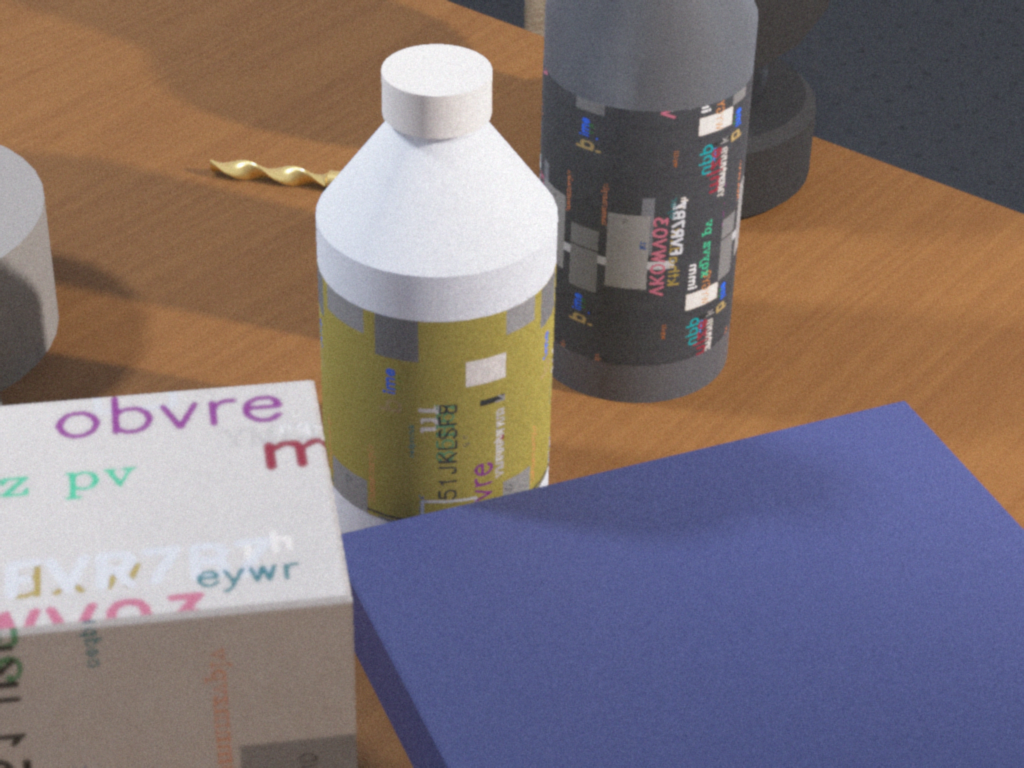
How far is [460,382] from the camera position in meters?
0.623

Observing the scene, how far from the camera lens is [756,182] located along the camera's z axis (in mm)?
814

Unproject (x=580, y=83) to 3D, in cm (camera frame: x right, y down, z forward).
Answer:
(2.1, -9.1, 67.2)

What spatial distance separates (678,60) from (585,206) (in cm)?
6.0

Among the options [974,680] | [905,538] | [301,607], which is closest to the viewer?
[301,607]

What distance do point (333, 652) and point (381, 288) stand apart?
0.966 feet

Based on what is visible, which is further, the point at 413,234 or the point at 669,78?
the point at 669,78

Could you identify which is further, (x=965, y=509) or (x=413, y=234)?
(x=965, y=509)

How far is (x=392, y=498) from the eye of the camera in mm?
649

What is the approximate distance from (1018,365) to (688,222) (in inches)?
5.43

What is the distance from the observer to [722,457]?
66.5cm

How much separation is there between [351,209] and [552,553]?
0.112 m

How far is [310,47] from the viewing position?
3.064 ft

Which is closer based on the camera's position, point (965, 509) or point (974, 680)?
point (974, 680)

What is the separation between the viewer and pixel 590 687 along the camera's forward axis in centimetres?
58.3

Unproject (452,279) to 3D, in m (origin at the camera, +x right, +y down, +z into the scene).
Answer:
(-0.016, -0.028, 0.603)

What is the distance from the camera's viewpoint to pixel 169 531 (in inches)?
12.86

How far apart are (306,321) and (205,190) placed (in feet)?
0.321

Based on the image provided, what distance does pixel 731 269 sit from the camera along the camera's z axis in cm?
72.4

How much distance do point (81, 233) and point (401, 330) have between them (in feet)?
0.778

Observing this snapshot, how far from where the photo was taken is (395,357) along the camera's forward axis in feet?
2.033

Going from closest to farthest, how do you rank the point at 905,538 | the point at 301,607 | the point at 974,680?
the point at 301,607 → the point at 974,680 → the point at 905,538

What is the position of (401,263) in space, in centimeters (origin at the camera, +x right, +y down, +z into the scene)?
(-3.0, -3.3, 60.3)
